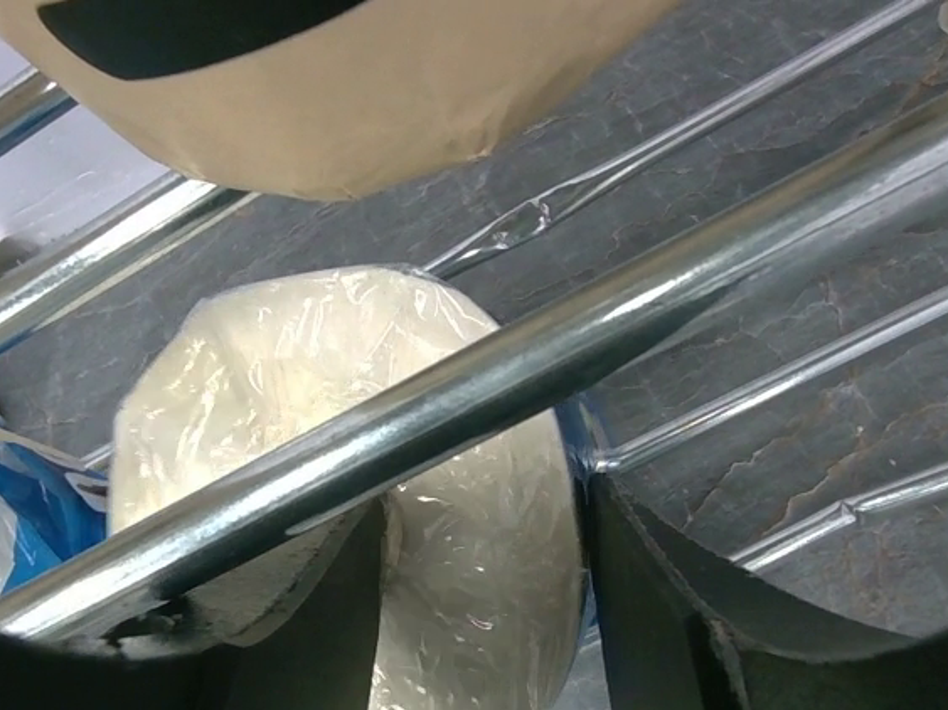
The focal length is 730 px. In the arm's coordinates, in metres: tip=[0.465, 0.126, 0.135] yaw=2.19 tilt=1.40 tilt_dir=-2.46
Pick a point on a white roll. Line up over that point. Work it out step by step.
White roll: at (287, 349)
Going straight down, the gripper lands at: (489, 489)
Error right in the picture ≈ -0.027 m
Error up in the picture ≈ 0.019 m
Picture right, in the arm's axes = (cos(yaw), sin(yaw)) = (cos(2.19), sin(2.19)) = (-0.580, 0.814)
Picture up, in the arm's axes = (-sin(yaw), cos(yaw)) = (-0.814, -0.580)
Move = error right × picture right + error up × picture up = -0.027 × (-0.580, 0.814) + 0.019 × (-0.814, -0.580) = (0.000, -0.033) m
Goal = tip + move = (0.465, 0.126) + (0.000, -0.033) = (0.465, 0.093) m
Distance to move = √(0.000² + (-0.033)²) = 0.033 m
Lined up before moving (within 0.02 m)? 0.033 ≥ 0.02, so no
